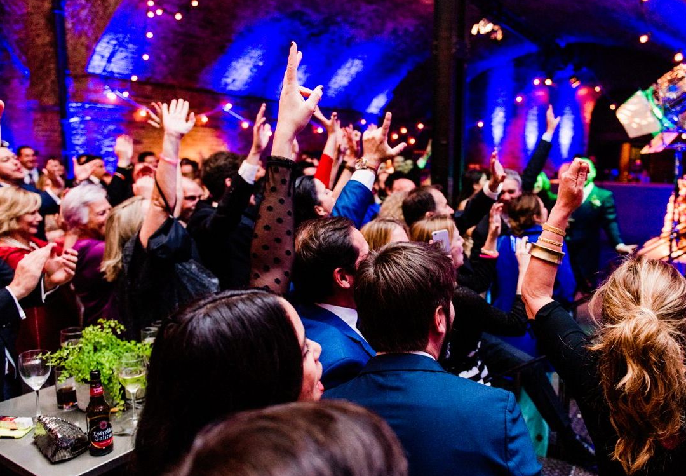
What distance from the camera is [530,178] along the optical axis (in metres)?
4.11

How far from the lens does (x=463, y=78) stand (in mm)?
4403

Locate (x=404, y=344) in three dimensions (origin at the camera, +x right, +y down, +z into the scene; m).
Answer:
(0.15, 0.26, 1.33)

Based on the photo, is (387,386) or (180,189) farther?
(180,189)

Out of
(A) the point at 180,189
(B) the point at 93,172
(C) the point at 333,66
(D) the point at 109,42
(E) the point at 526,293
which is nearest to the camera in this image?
(E) the point at 526,293

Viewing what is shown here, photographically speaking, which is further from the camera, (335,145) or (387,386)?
(335,145)

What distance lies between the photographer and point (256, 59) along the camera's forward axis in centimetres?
1102

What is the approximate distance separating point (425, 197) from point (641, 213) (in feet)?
30.5

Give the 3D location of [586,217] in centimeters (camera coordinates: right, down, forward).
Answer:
(241, -20, 539)

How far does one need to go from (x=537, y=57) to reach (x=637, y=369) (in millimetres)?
13597

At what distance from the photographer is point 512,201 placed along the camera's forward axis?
12.4 feet

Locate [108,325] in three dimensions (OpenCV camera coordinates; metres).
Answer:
(-1.06, 0.40, 2.57)

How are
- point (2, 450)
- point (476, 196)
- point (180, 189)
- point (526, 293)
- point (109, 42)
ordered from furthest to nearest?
point (109, 42) > point (476, 196) > point (180, 189) > point (2, 450) > point (526, 293)

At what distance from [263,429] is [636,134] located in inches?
197

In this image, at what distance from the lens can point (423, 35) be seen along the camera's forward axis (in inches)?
488

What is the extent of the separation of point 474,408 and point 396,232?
4.30 feet

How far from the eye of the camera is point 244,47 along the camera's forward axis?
1055 centimetres

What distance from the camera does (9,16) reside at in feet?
30.8

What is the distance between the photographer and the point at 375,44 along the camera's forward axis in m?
12.2

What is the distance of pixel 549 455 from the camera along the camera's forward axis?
3.57 metres

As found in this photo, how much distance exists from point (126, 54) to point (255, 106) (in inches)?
121

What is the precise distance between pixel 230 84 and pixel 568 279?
8959 millimetres
